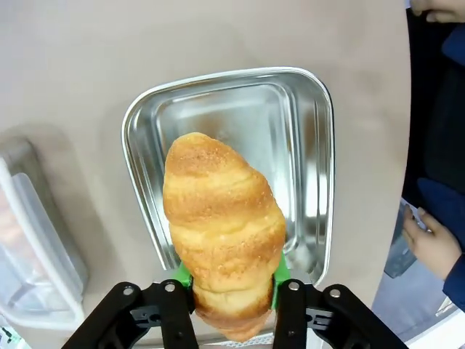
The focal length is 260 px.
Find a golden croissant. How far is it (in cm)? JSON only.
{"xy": [221, 229], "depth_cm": 9.9}
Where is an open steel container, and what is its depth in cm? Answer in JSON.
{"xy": [305, 182], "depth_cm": 20.7}
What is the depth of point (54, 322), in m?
0.193
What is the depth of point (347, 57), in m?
0.190
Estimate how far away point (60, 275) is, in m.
0.171
